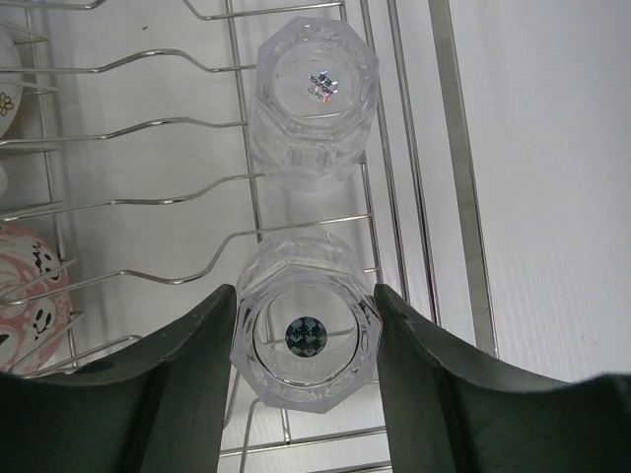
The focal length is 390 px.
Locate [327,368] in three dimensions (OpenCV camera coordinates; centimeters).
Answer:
(0.4, 4.3, 13.0)

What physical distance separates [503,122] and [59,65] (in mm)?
276

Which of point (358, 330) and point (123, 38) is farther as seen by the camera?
point (123, 38)

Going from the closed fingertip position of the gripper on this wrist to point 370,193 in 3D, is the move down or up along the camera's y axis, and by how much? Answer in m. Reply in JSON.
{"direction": "up", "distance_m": 0.048}

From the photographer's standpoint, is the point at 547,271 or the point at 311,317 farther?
the point at 547,271

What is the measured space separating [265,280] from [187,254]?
0.12 metres

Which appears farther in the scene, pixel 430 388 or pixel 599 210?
pixel 599 210

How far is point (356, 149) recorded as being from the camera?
6.69 inches

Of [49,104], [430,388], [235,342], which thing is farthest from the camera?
[49,104]

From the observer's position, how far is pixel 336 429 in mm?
234

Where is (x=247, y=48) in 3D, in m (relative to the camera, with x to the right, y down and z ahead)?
(-0.041, -0.117, 0.235)

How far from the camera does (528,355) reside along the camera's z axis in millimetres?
239

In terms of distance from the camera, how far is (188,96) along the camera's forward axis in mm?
233

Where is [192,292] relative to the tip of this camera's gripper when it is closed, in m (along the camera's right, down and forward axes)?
(-0.070, 0.011, 0.082)

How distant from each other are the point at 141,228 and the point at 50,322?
0.07 metres

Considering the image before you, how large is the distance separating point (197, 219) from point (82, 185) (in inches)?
2.84

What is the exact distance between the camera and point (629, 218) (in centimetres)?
24.4

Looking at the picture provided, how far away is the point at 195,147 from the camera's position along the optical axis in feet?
0.76

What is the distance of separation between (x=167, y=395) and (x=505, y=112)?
25.0cm

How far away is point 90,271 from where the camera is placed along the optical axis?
229 millimetres

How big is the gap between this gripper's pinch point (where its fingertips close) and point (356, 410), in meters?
0.12

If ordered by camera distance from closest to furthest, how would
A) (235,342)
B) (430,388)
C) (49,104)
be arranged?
(430,388) < (235,342) < (49,104)

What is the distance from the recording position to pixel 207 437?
0.10 meters

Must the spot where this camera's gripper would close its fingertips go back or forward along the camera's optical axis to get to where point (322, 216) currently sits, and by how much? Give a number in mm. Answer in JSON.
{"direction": "forward", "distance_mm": 85}

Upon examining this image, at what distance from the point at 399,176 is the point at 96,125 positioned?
187mm

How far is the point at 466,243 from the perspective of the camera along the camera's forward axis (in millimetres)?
238

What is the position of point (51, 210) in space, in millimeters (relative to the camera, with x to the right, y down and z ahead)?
(-155, -17, 225)
